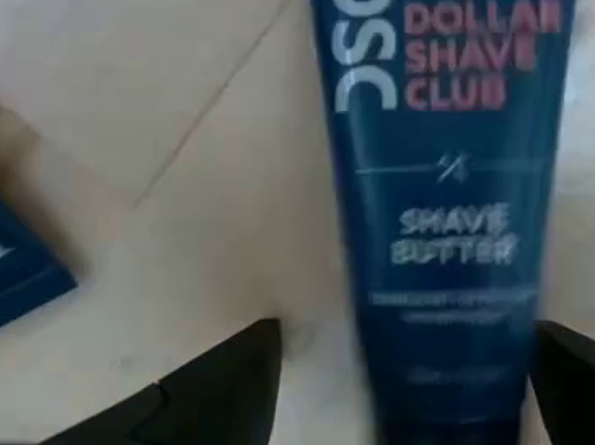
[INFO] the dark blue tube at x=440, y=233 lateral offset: right by 0.4 centimetres
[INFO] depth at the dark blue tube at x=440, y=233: 8.6 centimetres
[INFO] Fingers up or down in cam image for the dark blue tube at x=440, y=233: up
